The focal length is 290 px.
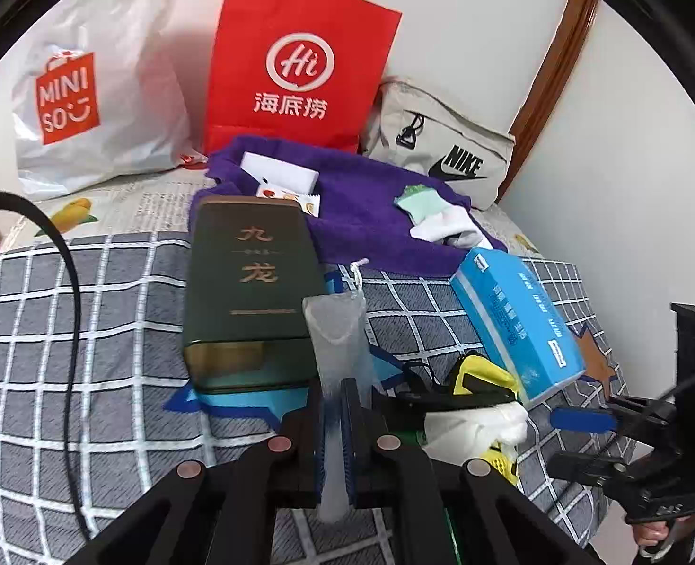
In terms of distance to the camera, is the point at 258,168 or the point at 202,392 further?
the point at 258,168

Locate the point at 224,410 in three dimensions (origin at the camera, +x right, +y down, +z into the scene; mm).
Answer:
(-72, 74, 148)

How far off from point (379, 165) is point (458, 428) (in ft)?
1.22

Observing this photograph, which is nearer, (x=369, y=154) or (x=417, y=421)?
(x=417, y=421)

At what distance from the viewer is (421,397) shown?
168 mm

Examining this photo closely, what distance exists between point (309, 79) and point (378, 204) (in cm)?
19.6

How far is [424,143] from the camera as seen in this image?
0.42 m

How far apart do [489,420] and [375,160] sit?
14.94 inches

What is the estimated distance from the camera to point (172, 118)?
0.886 feet

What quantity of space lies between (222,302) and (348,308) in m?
0.06

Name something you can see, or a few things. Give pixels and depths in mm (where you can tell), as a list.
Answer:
- red paper bag (298, 74): 303 mm
- beige Nike bag (449, 145): 430 mm
- white Miniso bag (94, 107)
- white box (284, 173): 287 mm
- purple towel (364, 207): 355 mm
- sheer white drawstring pouch (336, 325): 130 mm

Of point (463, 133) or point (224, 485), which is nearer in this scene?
point (224, 485)

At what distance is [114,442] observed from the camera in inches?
4.11

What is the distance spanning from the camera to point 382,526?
12.2 centimetres

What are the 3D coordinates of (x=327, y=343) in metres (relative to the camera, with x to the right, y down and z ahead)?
(-0.009, 0.026, 0.123)

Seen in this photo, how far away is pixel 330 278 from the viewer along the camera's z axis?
249mm

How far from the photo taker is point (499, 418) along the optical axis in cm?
15.6

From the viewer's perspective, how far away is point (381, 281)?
0.889 ft
